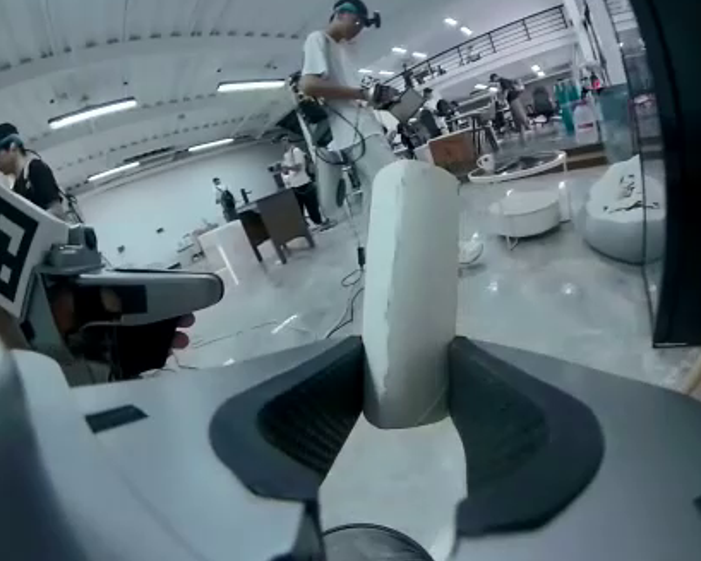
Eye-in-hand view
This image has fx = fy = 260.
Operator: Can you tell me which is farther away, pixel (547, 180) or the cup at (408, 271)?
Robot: Pixel (547, 180).
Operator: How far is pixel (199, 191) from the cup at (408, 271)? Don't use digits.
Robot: Seven hundred twenty-six centimetres.
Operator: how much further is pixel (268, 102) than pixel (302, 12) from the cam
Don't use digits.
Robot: Two hundred seventy-three centimetres.
